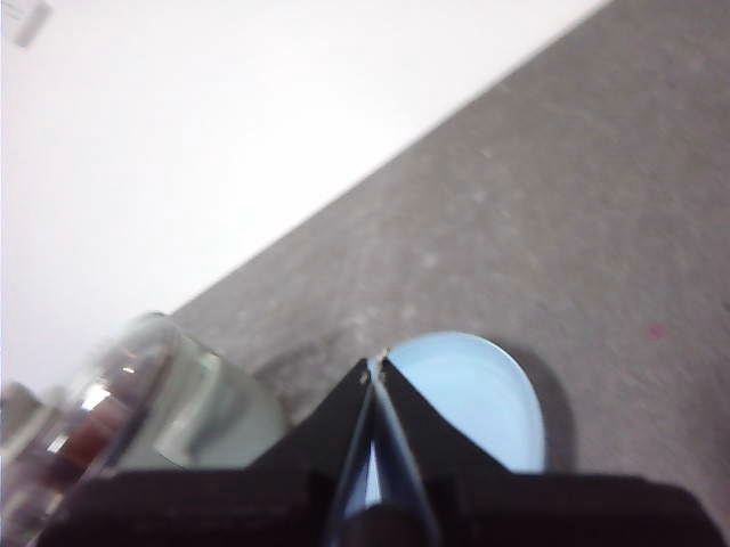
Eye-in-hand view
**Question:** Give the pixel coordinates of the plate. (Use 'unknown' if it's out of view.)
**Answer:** (x=491, y=394)

